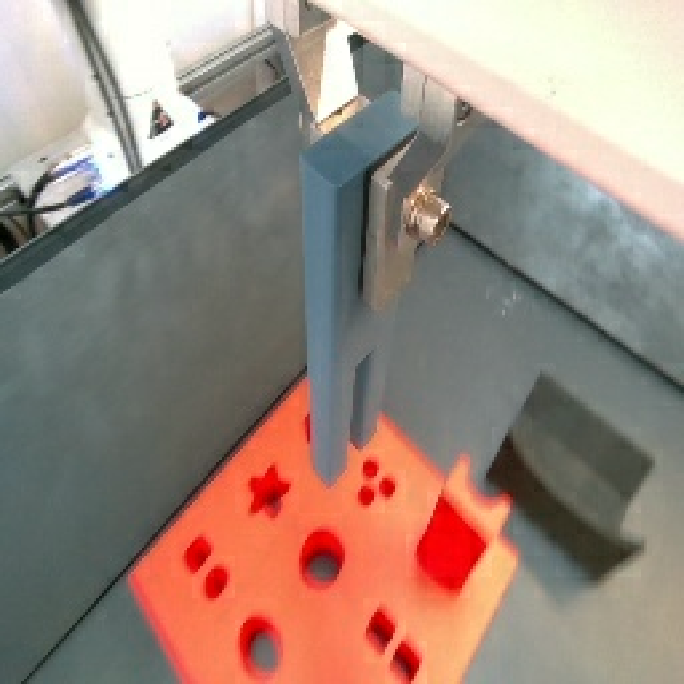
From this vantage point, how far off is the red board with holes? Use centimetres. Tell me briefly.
Estimated at 34.4 cm.
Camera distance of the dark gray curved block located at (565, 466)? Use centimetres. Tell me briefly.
I'd estimate 43.4 cm.
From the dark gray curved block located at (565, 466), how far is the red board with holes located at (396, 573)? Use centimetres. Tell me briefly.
Straight line: 21.5 cm.
